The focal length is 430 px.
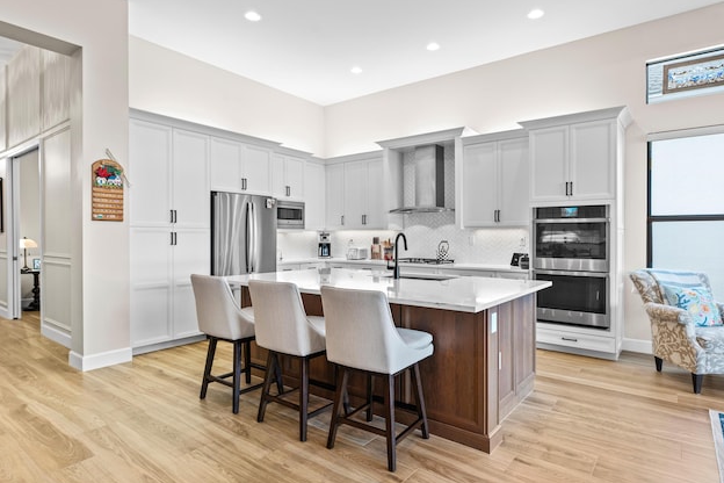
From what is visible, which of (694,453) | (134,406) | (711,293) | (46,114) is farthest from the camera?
(46,114)

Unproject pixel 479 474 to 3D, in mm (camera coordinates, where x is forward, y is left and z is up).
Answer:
(2296, -634, -1252)

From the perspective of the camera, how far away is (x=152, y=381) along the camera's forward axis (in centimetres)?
375

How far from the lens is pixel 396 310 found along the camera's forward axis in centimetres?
295

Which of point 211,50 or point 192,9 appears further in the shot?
point 211,50

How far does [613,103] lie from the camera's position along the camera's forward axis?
4.83 m

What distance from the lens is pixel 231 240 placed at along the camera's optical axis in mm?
5395

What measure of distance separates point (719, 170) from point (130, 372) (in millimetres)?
6145

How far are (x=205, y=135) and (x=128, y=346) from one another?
2.55 metres

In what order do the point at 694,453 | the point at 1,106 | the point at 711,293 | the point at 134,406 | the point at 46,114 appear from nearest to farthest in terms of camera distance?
the point at 694,453 → the point at 134,406 → the point at 711,293 → the point at 46,114 → the point at 1,106

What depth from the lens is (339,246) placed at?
739 cm

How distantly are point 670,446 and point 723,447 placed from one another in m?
0.31

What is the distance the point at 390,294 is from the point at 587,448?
150cm

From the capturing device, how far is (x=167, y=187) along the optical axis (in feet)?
15.9

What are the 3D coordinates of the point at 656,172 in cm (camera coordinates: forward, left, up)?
(465, -320, 75)

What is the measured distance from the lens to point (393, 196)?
6.33 metres

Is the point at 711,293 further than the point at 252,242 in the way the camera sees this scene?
No

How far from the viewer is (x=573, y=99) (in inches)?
201

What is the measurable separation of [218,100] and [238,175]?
3.93ft

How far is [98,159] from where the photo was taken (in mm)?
4124

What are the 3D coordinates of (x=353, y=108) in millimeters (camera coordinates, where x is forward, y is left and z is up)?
(7251, 147, 2250)

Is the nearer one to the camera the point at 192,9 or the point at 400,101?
the point at 192,9

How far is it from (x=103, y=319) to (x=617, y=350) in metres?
5.17
